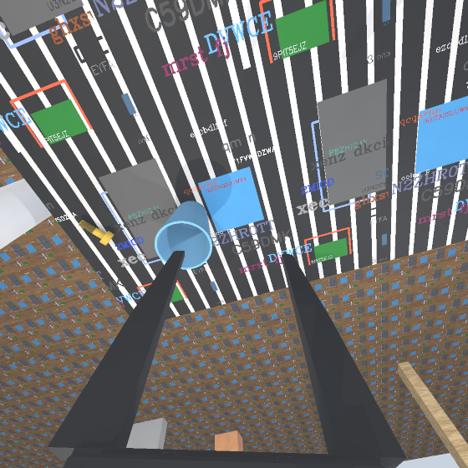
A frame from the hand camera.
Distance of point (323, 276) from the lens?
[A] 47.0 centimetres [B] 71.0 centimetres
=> A
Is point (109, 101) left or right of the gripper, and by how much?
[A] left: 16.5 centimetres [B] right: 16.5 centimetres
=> A
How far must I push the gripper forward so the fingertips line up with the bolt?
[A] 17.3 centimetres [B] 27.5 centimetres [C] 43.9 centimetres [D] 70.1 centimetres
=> A
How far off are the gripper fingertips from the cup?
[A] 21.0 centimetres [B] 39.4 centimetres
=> A
